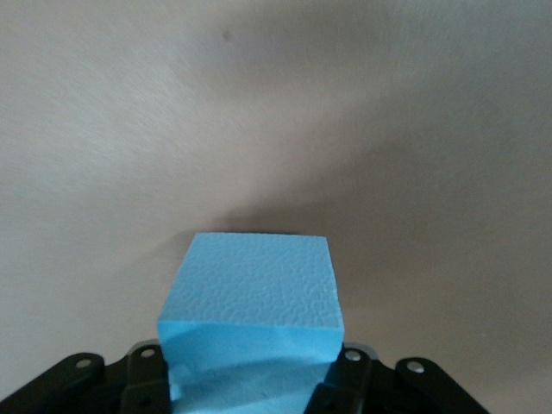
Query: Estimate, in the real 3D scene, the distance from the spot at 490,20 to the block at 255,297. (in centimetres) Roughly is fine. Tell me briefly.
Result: Straight line: 14 cm.
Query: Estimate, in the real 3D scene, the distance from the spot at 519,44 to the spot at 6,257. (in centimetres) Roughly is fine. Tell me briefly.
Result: Straight line: 26 cm.
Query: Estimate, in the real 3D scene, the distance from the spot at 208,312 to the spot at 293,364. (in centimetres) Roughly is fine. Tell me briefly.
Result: Straight line: 3 cm.
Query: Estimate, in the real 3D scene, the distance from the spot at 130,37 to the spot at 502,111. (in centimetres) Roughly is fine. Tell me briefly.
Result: Straight line: 16 cm.
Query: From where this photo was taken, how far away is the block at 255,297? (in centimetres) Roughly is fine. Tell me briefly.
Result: It's roughly 12 cm from the lens.
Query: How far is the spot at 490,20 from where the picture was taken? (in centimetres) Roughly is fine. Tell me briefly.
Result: Maybe 13 cm.
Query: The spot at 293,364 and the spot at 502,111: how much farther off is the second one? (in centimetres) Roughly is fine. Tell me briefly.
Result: The spot at 502,111 is farther by 3 cm.
